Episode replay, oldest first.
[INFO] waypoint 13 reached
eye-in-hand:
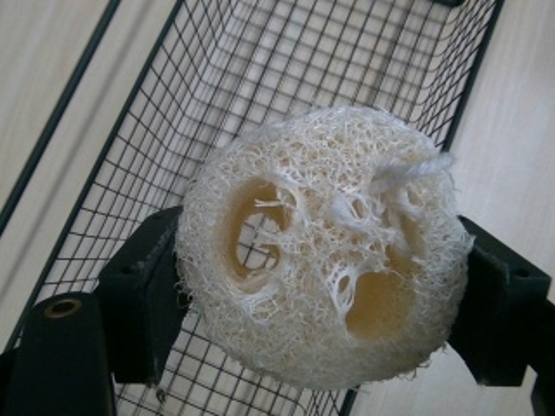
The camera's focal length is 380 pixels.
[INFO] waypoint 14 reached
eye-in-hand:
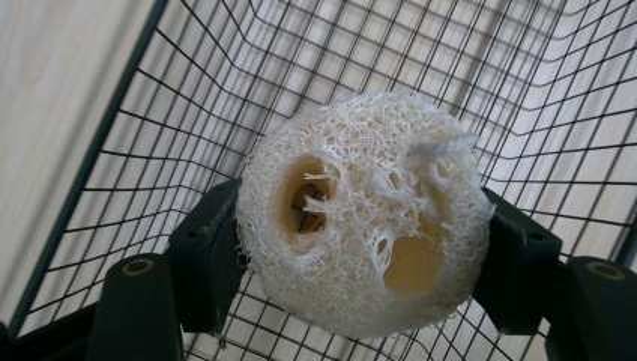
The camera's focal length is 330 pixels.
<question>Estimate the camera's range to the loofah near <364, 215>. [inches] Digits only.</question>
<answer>2.5</answer>
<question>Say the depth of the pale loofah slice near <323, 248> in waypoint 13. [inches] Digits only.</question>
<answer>2.5</answer>
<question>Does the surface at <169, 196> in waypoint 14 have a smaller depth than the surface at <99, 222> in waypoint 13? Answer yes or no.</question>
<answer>Yes</answer>
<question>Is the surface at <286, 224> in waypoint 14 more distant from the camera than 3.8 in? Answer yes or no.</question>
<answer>No</answer>
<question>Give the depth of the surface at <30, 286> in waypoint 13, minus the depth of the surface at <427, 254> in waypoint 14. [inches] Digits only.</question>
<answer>6.9</answer>
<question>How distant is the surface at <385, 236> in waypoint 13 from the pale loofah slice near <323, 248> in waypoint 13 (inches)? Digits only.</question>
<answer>0.4</answer>
